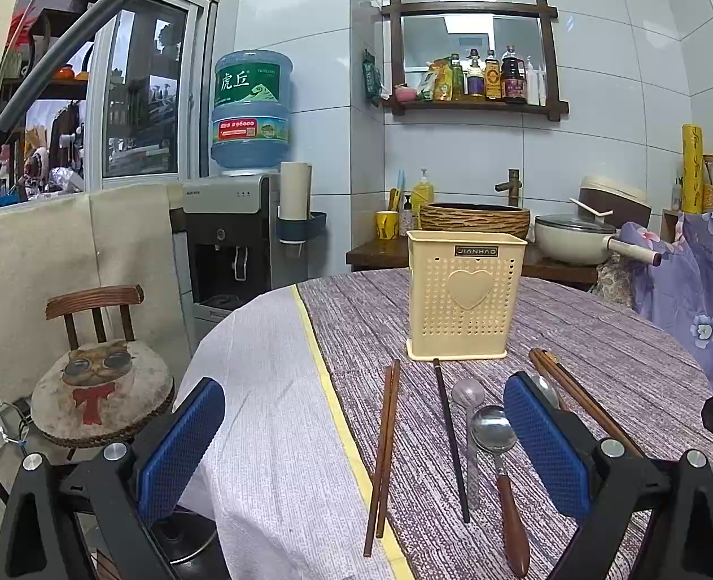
range to pixel (454,88) ... 114.8 centimeters
camera-nearest of pixel (182,38) and pixel (446,106) ... Pixel (182,38)
Distance (pixel (393,281), pixel (568,464)) ... 69.1 centimeters
pixel (568,464) depth ... 6.5 centimeters
Distance (pixel (446,106), pixel (619,386)) ... 122.7 centimeters
